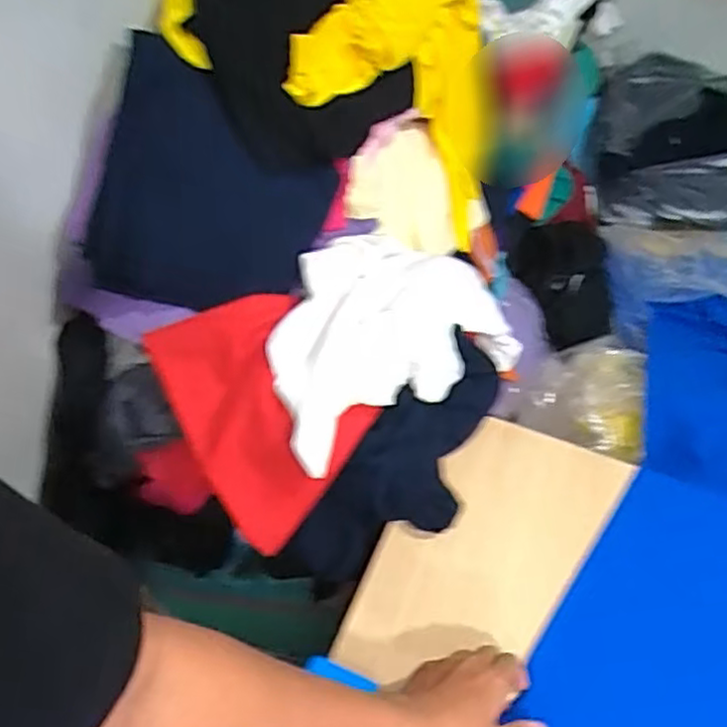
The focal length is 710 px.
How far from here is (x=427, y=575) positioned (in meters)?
0.748

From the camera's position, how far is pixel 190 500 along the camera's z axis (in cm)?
89.0

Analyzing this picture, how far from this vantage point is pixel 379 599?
725 mm

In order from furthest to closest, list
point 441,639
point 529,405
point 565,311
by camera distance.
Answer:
point 565,311 → point 529,405 → point 441,639

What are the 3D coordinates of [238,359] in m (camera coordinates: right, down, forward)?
(-0.145, -0.005, 0.827)

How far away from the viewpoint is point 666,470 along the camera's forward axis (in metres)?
0.861

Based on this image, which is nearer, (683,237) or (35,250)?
(35,250)

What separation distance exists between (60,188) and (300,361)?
32.5 centimetres

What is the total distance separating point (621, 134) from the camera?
1.771 m

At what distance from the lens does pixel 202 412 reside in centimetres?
83.3

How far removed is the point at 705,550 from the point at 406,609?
344 mm

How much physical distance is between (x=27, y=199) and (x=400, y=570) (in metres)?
0.579

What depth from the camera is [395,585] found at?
0.738m

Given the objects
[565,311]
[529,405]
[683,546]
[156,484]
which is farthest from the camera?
[565,311]

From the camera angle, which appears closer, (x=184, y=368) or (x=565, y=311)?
(x=184, y=368)

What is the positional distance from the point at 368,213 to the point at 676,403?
52.3 centimetres

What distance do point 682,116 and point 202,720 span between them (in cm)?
186.5

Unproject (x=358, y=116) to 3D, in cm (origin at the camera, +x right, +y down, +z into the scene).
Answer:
(-0.6, -30.9, 87.5)

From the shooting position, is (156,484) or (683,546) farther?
(156,484)

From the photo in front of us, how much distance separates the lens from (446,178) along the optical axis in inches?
39.91

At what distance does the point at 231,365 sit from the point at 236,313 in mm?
61

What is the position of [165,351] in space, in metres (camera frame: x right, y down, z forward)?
(-0.235, -0.014, 0.847)

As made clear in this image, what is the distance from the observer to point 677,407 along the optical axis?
100.8 centimetres
